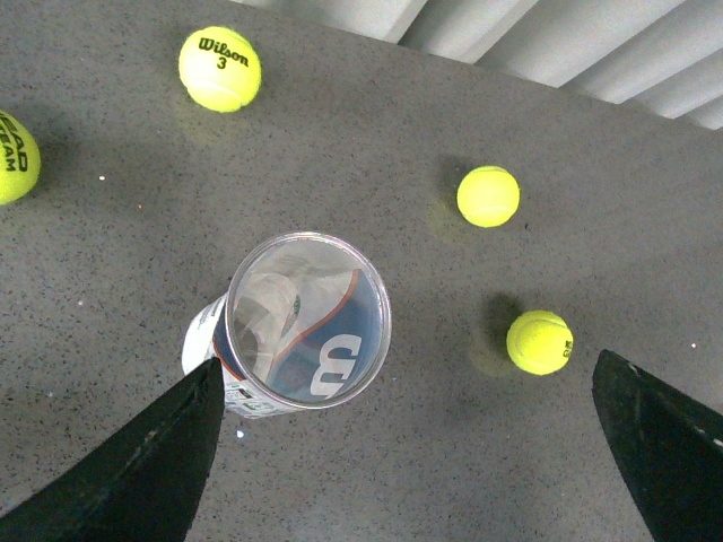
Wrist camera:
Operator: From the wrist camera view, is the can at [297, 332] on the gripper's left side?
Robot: yes
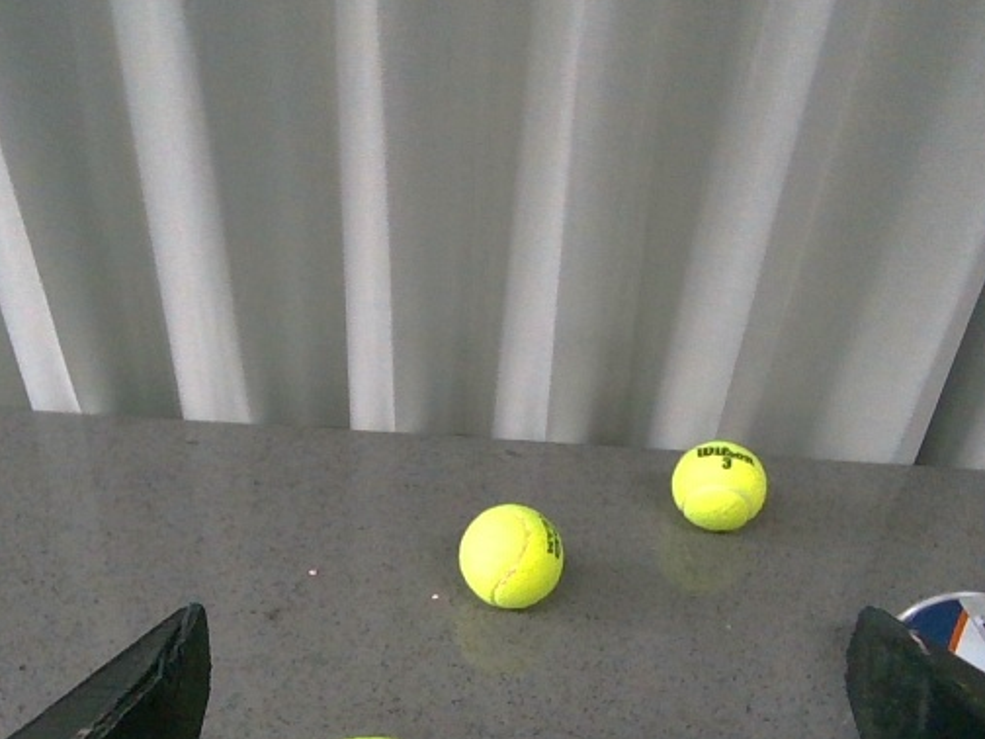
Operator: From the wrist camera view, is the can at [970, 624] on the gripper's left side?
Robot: no
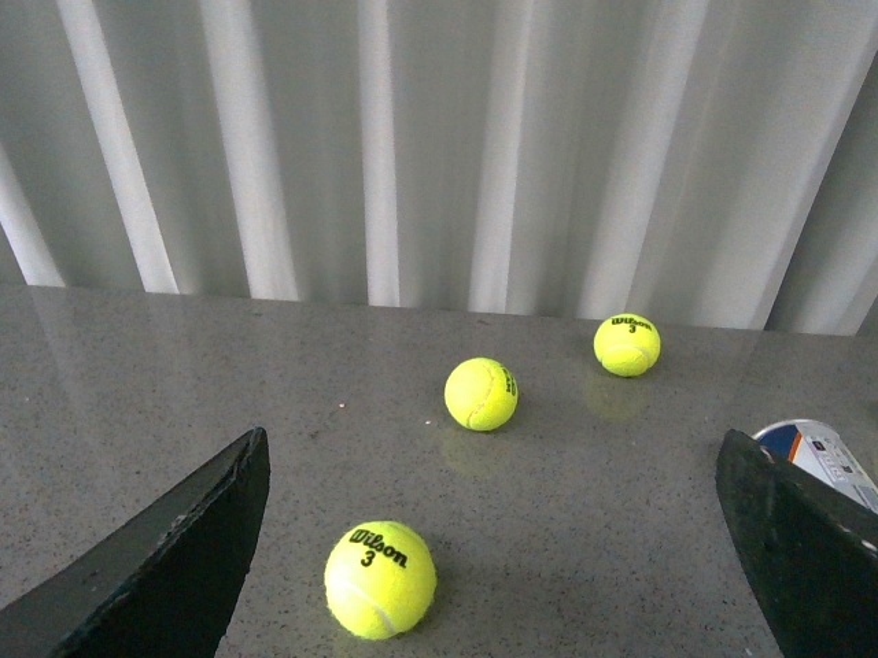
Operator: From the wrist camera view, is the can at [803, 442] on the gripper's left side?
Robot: no
